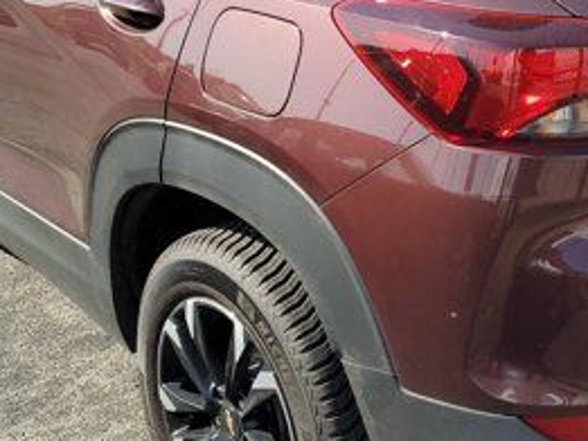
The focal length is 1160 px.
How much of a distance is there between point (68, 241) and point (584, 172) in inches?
61.5

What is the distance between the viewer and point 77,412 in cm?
334

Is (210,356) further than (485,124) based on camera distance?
Yes

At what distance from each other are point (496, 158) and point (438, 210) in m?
0.13

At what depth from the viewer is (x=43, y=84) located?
2.87 m

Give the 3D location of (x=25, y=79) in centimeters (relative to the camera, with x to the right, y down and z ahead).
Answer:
(-66, -35, 296)

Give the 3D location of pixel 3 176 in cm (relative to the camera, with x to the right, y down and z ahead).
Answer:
(-78, -12, 325)

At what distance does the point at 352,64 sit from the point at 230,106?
32cm

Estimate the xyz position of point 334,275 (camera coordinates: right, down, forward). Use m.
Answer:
(0.07, 0.10, 2.07)

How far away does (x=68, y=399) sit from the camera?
11.2 ft

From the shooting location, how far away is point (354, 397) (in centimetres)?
214

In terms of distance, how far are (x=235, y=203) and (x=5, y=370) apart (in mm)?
1575

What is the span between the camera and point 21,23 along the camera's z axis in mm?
2910

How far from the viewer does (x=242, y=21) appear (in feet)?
7.20

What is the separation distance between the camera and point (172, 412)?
273cm

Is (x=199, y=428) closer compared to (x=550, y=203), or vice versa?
(x=550, y=203)

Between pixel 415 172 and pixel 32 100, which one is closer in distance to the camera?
pixel 415 172

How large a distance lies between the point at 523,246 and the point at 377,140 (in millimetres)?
304

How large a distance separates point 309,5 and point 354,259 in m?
0.46

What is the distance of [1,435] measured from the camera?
128 inches

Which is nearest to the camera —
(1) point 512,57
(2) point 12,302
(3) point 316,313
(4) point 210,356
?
(1) point 512,57

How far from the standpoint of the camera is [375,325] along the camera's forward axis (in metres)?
2.03

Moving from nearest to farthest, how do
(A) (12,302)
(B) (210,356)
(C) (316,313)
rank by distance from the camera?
(C) (316,313) < (B) (210,356) < (A) (12,302)
